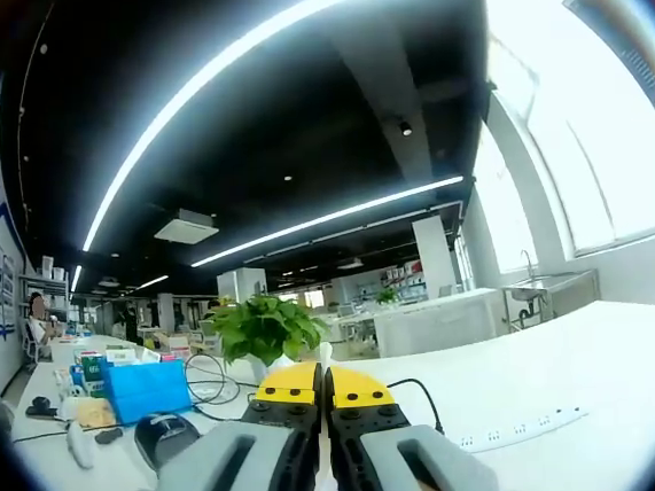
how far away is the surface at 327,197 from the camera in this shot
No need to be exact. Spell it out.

twelve feet

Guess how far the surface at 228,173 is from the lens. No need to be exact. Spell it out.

nine feet

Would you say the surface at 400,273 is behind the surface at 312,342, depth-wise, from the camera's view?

yes

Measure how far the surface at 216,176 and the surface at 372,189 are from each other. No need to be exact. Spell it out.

eight feet

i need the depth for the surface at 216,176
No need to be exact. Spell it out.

nine feet

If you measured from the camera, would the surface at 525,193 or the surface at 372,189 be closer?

the surface at 525,193

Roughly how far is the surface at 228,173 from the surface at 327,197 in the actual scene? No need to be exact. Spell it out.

five feet

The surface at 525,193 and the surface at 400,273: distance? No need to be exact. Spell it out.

eleven feet

